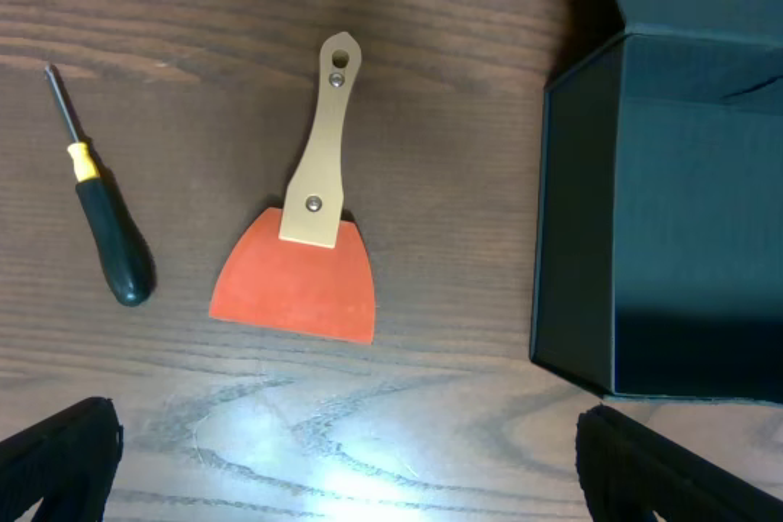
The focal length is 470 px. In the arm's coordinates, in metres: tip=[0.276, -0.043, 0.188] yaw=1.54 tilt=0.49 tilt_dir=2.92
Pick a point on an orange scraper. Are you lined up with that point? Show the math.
Orange scraper: pixel (295, 284)
Going straight down, the gripper lands at: (317, 326)
Offset right in the image: about -0.013 m
Offset up in the image: about 0.025 m
Image right, in the arm's axes = (cos(yaw), sin(yaw)) = (cos(1.54), sin(1.54)) = (0.031, 1.000)
Image up, in the arm's axes = (-sin(yaw), cos(yaw)) = (-1.000, 0.031)
Move = offset right * image right + offset up * image up = -0.013 * (0.031, 1.000) + 0.025 * (-1.000, 0.031) = (-0.025, -0.012) m
Goal = tip + move = (0.276, -0.043) + (-0.025, -0.012) = (0.251, -0.055) m
Length of the move = sqrt((-0.025)^2 + (-0.012)^2) = 0.028 m
Lined up (within 0.02 m)? 0.028 >= 0.02, so no
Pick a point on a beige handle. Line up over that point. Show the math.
Beige handle: pixel (313, 200)
Going straight down, the gripper lands at: (317, 326)
Offset right in the image: about -0.002 m
Offset up in the image: about 0.074 m
Image right, in the arm's axes = (cos(yaw), sin(yaw)) = (cos(1.54), sin(1.54)) = (0.031, 1.000)
Image up, in the arm's axes = (-sin(yaw), cos(yaw)) = (-1.000, 0.031)
Move = offset right * image right + offset up * image up = -0.002 * (0.031, 1.000) + 0.074 * (-1.000, 0.031) = (-0.074, 0.000) m
Goal = tip + move = (0.276, -0.043) + (-0.074, 0.000) = (0.202, -0.043) m
Length of the move = sqrt((-0.074)^2 + 0.000^2) = 0.074 m
Lined up already (within 0.02 m)? 0.074 >= 0.02, so no
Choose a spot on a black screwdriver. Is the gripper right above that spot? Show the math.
Black screwdriver: pixel (121, 247)
Going straight down, the gripper lands at: (317, 326)
Offset right in the image: about -0.111 m
Offset up in the image: about 0.045 m
Image right, in the arm's axes = (cos(yaw), sin(yaw)) = (cos(1.54), sin(1.54)) = (0.031, 1.000)
Image up, in the arm's axes = (-sin(yaw), cos(yaw)) = (-1.000, 0.031)
Move = offset right * image right + offset up * image up = -0.111 * (0.031, 1.000) + 0.045 * (-1.000, 0.031) = (-0.048, -0.110) m
Goal = tip + move = (0.276, -0.043) + (-0.048, -0.110) = (0.228, -0.153) m
Length of the move = sqrt((-0.048)^2 + (-0.110)^2) = 0.120 m
Lined up (within 0.02 m)? 0.120 >= 0.02, so no
